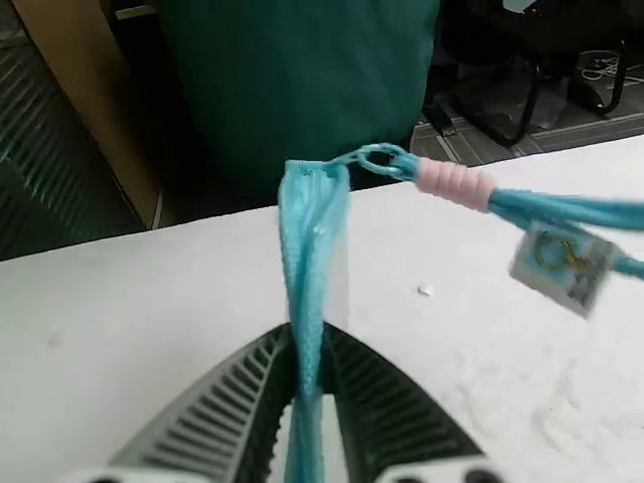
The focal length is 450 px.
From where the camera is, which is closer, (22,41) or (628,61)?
(22,41)

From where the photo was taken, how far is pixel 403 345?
0.382 m

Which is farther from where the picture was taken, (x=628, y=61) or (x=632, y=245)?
(x=628, y=61)

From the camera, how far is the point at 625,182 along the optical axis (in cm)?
45.6

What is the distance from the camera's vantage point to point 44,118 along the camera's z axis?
3.196 ft

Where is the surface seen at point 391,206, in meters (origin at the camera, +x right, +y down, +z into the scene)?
(0.078, -0.042, 0.505)

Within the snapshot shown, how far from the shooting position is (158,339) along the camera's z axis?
1.459ft

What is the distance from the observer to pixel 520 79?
201.3 cm

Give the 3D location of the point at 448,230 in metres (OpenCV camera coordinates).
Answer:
(0.129, -0.013, 0.463)

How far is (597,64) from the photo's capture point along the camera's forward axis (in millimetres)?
2041

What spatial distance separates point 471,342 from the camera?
0.373 m

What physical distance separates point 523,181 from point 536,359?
8.53 inches

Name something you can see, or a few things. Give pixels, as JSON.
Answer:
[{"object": "pouch", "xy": [312, 243]}]

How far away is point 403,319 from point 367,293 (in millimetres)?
45

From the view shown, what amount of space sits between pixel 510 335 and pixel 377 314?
0.362 ft

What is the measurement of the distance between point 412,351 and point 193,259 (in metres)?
0.265

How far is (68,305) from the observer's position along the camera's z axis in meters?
0.508
